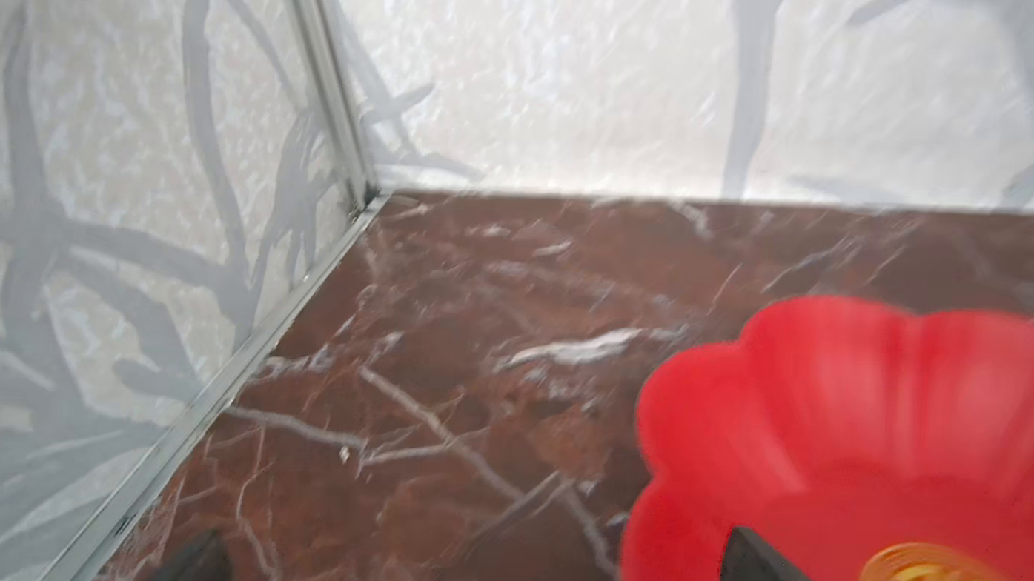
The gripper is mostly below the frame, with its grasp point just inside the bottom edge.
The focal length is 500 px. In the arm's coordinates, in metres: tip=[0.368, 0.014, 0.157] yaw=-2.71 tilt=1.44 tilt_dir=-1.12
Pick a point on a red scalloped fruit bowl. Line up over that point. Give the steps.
Red scalloped fruit bowl: pixel (954, 459)
Going straight down, the gripper lands: below the image
Error right in the image ≈ 0.215 m
Error up in the image ≈ 0.096 m
Image right, in the arm's axes = (cos(yaw), sin(yaw)) = (cos(-2.71), sin(-2.71)) = (-0.908, -0.418)
Image up, in the arm's axes = (-sin(yaw), cos(yaw)) = (0.418, -0.908)
Move = error right × image right + error up × image up = 0.215 × (-0.908, -0.418) + 0.096 × (0.418, -0.908) = (-0.155, -0.177) m
New position = tip + move = (0.368, 0.014) + (-0.155, -0.177) = (0.213, -0.163) m
Length of the move = √((-0.155)² + (-0.177)²) = 0.235 m
Lined up to begin with (within 0.02 m)? 0.235 ≥ 0.02, so no
